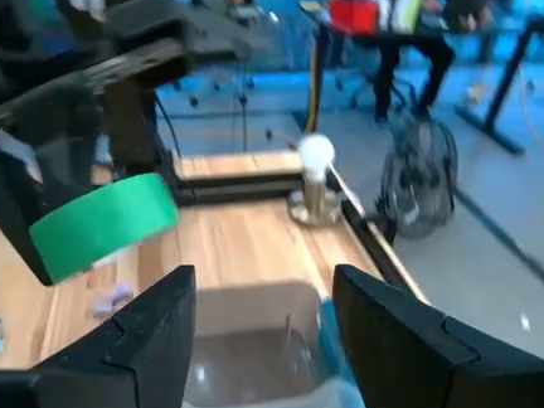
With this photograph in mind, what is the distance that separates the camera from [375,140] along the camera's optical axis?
2.929 m

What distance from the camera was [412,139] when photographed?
1.930 metres

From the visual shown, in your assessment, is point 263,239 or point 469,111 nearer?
point 263,239

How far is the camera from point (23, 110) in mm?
159

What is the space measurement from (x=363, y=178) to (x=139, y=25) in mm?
2397

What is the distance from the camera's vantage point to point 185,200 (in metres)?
0.754

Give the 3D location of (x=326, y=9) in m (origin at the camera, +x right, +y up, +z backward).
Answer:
(0.310, 1.131, -2.412)

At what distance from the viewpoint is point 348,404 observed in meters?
0.418

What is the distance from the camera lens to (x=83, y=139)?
179 mm

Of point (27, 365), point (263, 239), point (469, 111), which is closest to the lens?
point (27, 365)

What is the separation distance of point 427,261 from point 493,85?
270.1 centimetres

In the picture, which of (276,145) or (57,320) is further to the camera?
(276,145)

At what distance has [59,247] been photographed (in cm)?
15.1

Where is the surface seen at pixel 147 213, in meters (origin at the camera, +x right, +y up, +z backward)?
(-0.052, -0.004, -0.167)

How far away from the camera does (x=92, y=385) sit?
0.042m

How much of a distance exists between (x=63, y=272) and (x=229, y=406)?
1.222 ft

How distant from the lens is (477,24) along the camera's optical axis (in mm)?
2423

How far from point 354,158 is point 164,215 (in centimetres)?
259.2

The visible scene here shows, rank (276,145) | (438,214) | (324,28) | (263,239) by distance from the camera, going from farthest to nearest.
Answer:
(276,145), (324,28), (438,214), (263,239)

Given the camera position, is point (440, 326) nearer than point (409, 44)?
Yes

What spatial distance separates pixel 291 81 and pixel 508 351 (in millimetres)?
3852

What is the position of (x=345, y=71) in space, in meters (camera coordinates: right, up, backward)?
(0.633, 1.164, -3.656)

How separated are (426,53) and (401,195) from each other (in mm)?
1590
